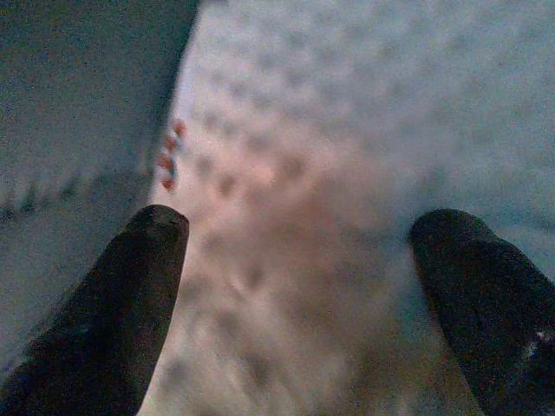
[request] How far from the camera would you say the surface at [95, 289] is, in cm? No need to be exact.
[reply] roughly 6 cm
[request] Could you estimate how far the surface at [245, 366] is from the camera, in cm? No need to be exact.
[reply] roughly 10 cm
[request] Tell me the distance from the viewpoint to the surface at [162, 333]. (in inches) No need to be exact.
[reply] roughly 3 in
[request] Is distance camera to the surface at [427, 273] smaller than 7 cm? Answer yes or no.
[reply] no
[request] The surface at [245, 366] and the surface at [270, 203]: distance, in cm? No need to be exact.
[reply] roughly 5 cm
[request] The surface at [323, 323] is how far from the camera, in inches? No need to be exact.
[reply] roughly 4 in
